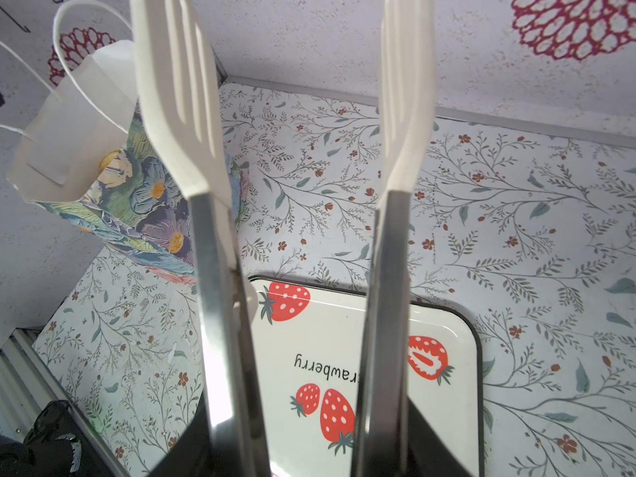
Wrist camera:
Input: The spot at column 526, row 297 is how far from the camera?
Output: The depth is 13.8 inches.
Input: From the camera, how far is the spot at column 115, row 222?
Output: Estimated at 10.5 inches.
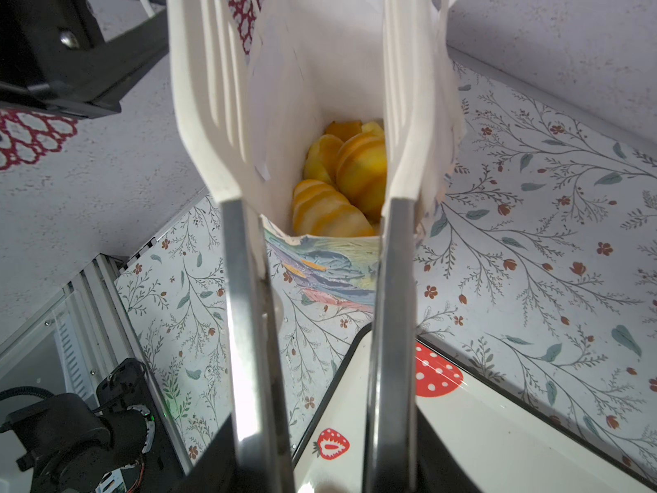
Input: The spot at column 358, row 362 is how far from the camera?
Output: The depth is 14.1 inches.
Input: From the camera, how far is the spot at column 593, row 31?
Output: Estimated at 14.0 inches.
